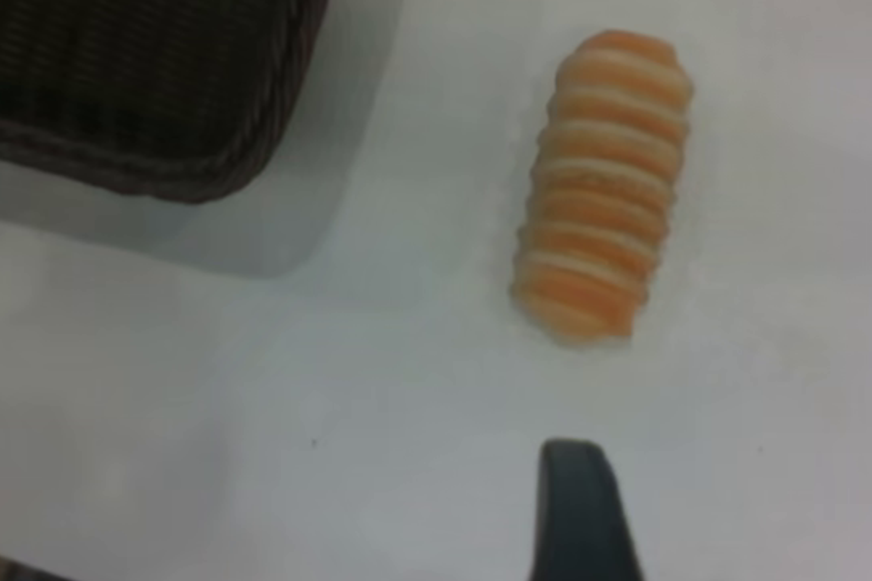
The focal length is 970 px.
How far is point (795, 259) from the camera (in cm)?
43.8
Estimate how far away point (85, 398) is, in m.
0.45
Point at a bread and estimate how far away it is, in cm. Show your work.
Pixel: (612, 142)
Edge pixels: (534, 171), (674, 202)
Size in the image = sqrt((674 - 534)^2 + (202 - 171)^2) = 143 px
Physical size: about 6.1 cm
Depth = focal length * physical size / size in the image = 970 * 6.1 / 143 = 41.4 cm
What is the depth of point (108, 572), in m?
0.43
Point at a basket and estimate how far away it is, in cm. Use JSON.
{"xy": [101, 29], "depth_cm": 50.3}
